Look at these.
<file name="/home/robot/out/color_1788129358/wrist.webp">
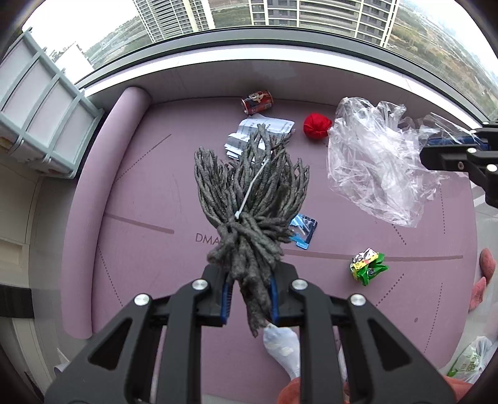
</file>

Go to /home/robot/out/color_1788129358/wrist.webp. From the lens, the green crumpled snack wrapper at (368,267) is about 37.0 centimeters away.
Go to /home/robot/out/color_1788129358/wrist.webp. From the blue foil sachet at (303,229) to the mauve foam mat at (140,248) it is 47.2 centimeters.
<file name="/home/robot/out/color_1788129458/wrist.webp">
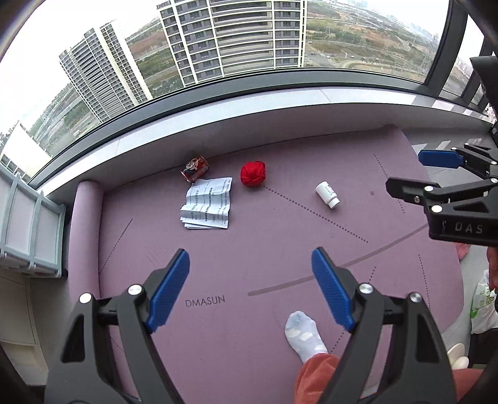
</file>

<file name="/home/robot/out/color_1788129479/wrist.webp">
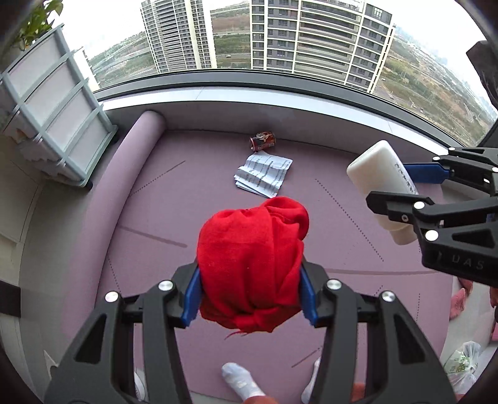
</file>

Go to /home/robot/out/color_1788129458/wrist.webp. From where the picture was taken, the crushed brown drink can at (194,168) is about 62.1 centimeters away.
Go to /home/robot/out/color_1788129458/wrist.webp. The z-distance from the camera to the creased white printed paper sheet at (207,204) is 61.9 centimeters.
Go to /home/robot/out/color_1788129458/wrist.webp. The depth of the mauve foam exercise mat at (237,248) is 55.7 centimeters.
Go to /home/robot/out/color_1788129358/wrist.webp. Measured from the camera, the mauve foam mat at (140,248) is 49.2 centimeters away.
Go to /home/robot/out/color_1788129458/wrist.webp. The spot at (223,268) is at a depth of 53.6 centimeters.
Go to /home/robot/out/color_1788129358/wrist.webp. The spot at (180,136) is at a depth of 58.8 centimeters.
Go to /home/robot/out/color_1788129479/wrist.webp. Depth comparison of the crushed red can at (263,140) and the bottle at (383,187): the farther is the crushed red can.
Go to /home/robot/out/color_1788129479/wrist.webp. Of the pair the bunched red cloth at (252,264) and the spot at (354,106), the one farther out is the spot at (354,106).
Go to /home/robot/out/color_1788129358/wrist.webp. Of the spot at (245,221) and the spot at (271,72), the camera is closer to the spot at (245,221).
